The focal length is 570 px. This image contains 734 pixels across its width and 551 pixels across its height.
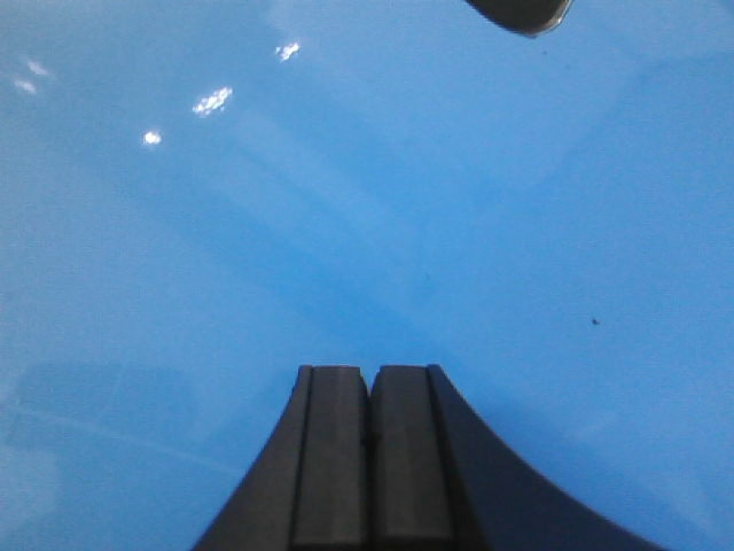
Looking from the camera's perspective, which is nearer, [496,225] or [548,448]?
[548,448]

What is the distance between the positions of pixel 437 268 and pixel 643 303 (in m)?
0.07

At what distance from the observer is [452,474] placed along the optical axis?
78 millimetres

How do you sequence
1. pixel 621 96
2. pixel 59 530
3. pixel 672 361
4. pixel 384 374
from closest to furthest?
pixel 384 374
pixel 59 530
pixel 672 361
pixel 621 96

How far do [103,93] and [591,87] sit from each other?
0.632 ft

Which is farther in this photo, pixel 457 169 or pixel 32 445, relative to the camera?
pixel 457 169

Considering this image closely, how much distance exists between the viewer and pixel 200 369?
0.18 meters

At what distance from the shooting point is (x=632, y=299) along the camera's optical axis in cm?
20.5

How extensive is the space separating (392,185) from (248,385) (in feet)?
0.29

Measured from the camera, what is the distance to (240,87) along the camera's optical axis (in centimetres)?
22.1

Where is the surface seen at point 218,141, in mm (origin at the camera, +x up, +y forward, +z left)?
(43, 211, 54)

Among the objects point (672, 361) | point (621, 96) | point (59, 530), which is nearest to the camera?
point (59, 530)

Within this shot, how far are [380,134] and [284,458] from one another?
6.23 inches

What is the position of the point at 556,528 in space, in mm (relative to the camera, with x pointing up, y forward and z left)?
(-32, 66, -22)

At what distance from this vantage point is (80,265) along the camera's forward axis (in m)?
0.19

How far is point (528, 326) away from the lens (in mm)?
197

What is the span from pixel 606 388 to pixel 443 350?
2.22 inches

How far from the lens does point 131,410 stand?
0.571 feet

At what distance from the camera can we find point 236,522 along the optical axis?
7.1cm

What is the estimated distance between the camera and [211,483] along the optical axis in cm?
16.9

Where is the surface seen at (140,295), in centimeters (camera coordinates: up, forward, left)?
(-1.3, 18.8, 7.4)

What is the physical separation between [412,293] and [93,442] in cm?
11.0
